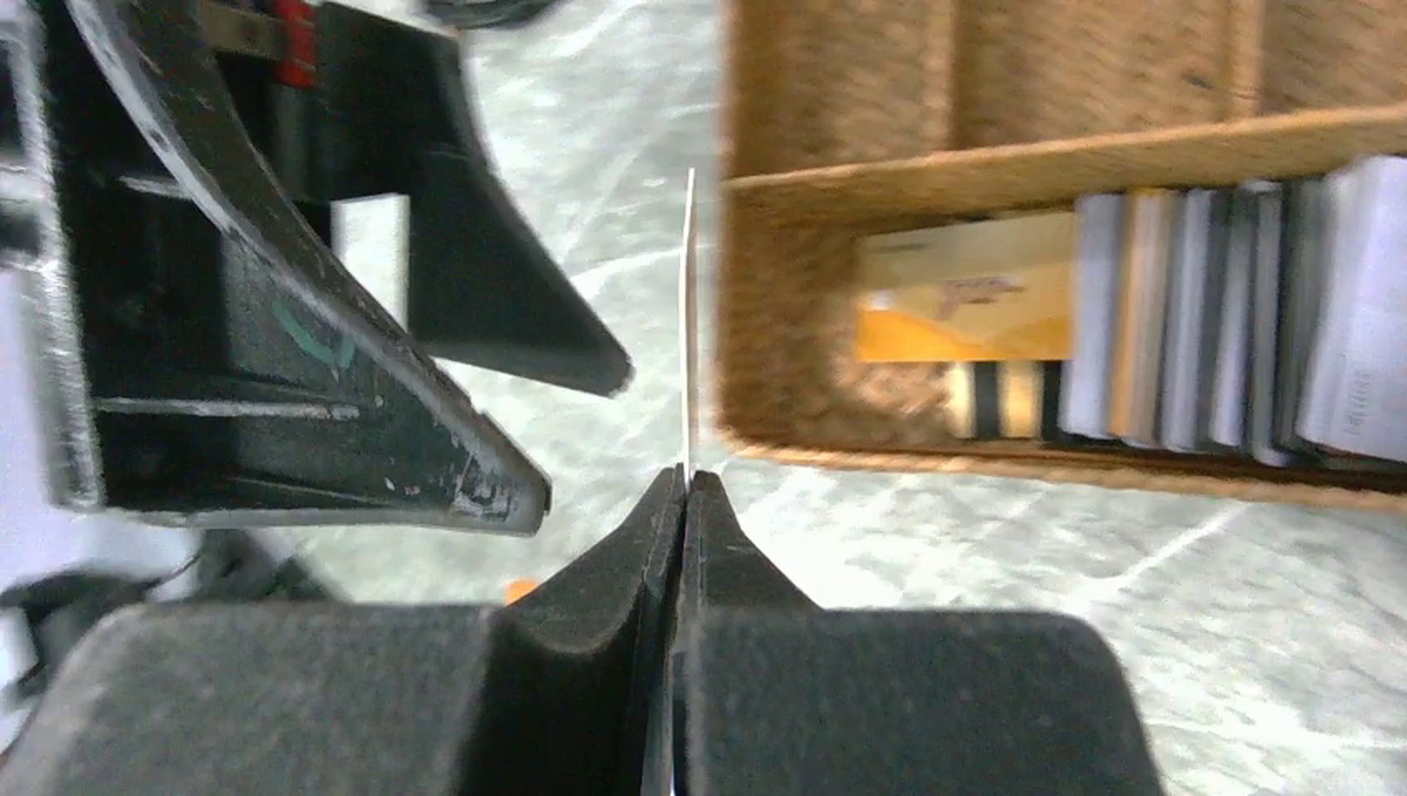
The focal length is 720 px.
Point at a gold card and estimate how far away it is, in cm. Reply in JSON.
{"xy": [964, 282], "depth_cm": 28.6}
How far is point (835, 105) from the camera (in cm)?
32.0
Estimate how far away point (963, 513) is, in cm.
28.7
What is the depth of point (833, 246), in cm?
31.6
